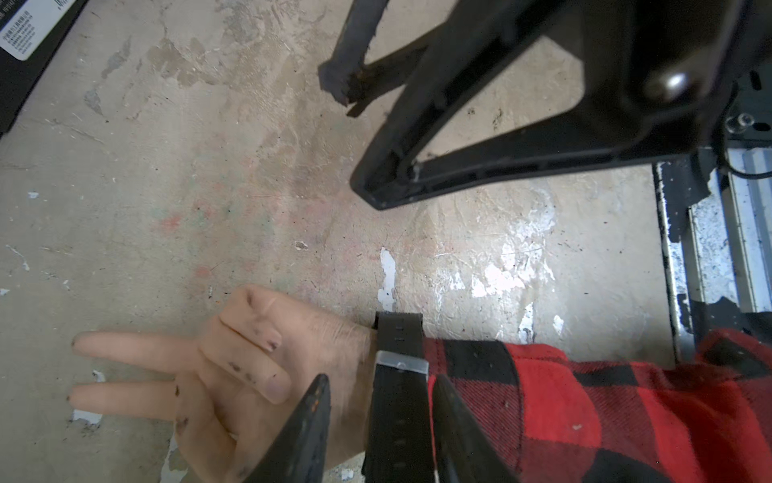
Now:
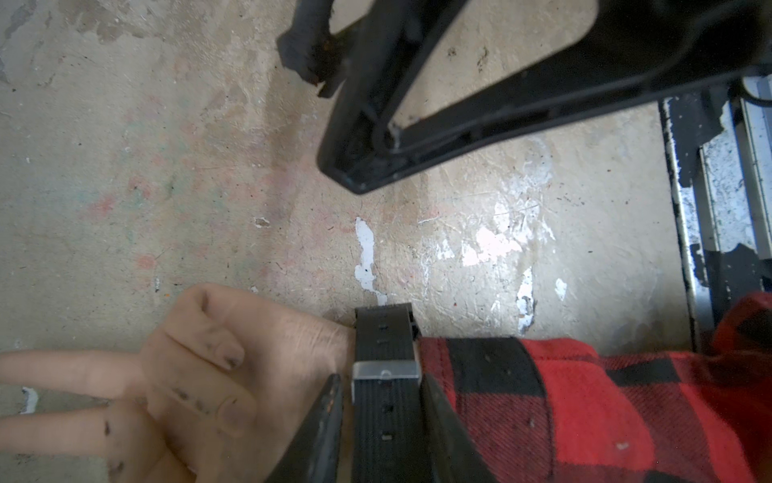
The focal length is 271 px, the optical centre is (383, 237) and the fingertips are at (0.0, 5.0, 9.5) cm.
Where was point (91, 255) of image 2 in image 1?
[158, 263]
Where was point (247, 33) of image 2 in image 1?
[299, 85]
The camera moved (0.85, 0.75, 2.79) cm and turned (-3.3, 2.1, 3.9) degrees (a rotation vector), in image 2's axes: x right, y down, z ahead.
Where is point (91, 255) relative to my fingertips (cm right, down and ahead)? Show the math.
In image 1: (158, 263)
Lens distortion: small
With the camera's turn undone = (158, 263) rotated by (3.3, -2.1, -3.9) degrees = (144, 264)
Shift in x = 144 − 91 = 53 px
Pixels from centre = 144 − 383 = -239 px
Depth = (focal length × move right − pixels from centre × move ahead) ÷ shift = (271 × 0.85 − (-239) × 2.79) ÷ 53 = (230.35 − (-666.81)) ÷ 53 = 897.16 ÷ 53 = 16.9 cm
Right of the camera = (x − centre x) × depth ÷ focal length = (91 − 383) × 16.9 ÷ 271 = -18.2 cm
Down from the camera = (y − centre y) × depth ÷ focal length = (255 − 237) × 16.9 ÷ 271 = 1.1 cm
From the fingertips = (right, down, depth) − fingertips = (-18.2, 1.1, 16.9) − (0.0, 5.0, 9.5) = (-18.2, -3.9, 7.4) cm
Between the fingers? no
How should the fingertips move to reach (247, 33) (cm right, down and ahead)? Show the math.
In image 1: (299, 85)
Lens distortion: small
With the camera's turn undone = (299, 85) rotated by (3.3, -2.1, -3.9) degrees = (274, 68)
Shift in y = 68 − 33 = 35 px
Pixels from centre = 68 − 237 = -169 px
Depth = (focal length × move down − pixels from centre × move ahead) ÷ shift = (271 × 0.75 − (-169) × 2.79) ÷ 35 = (203.25 − (-471.51)) ÷ 35 = 674.76 ÷ 35 = 19.3 cm
Right of the camera ≈ -9.7 cm
Down from the camera ≈ -13.6 cm
From the fingertips = (right, down, depth) − fingertips = (-9.7, -13.6, 19.3) − (0.0, 5.0, 9.5) = (-9.7, -18.6, 9.8) cm
Between the fingers? no
